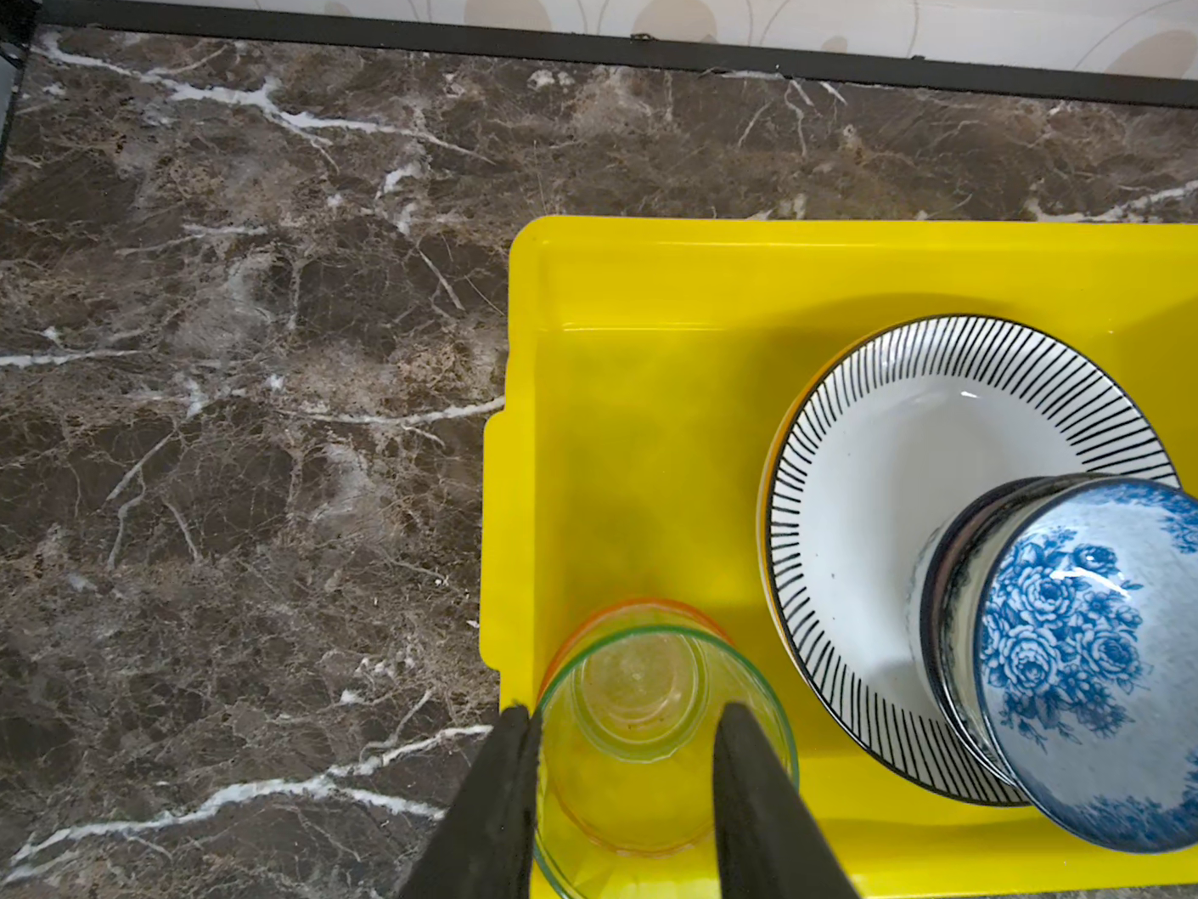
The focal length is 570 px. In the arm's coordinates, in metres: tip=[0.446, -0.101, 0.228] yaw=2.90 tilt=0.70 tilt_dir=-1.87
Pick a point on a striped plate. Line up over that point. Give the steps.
Striped plate: at (856, 507)
Where the gripper would land: (596, 620)
Offset right in the picture: about 0.128 m
Offset up in the picture: about 0.051 m
Picture right, in the arm's axes = (cos(yaw), sin(yaw)) = (cos(2.90), sin(2.90)) = (-0.971, 0.239)
Picture up, in the arm's axes = (-sin(yaw), cos(yaw)) = (-0.239, -0.971)
Move = offset right * picture right + offset up * picture up = 0.128 * (-0.971, 0.239) + 0.051 * (-0.239, -0.971) = (-0.136, -0.019) m
Target = tip + move = (0.446, -0.101) + (-0.136, -0.019) = (0.310, -0.120) m
Distance to move = sqrt((-0.136)^2 + (-0.019)^2) = 0.137 m
Lined up before moving (within 0.02 m)? 0.137 >= 0.02, so no
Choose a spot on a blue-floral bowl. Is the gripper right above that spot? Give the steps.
Blue-floral bowl: at (1121, 658)
Where the gripper would land: (596, 620)
Offset right in the picture: about 0.215 m
Offset up in the picture: about -0.010 m
Picture right, in the arm's axes = (cos(yaw), sin(yaw)) = (cos(2.90), sin(2.90)) = (-0.971, 0.239)
Picture up, in the arm's axes = (-sin(yaw), cos(yaw)) = (-0.239, -0.971)
Move = offset right * picture right + offset up * picture up = 0.215 * (-0.971, 0.239) + (-0.010) * (-0.239, -0.971) = (-0.206, 0.061) m
Target = tip + move = (0.446, -0.101) + (-0.206, 0.061) = (0.240, -0.040) m
Distance to move = sqrt((-0.206)^2 + 0.061^2) = 0.215 m
Lined up (within 0.02 m)? 0.215 >= 0.02, so no
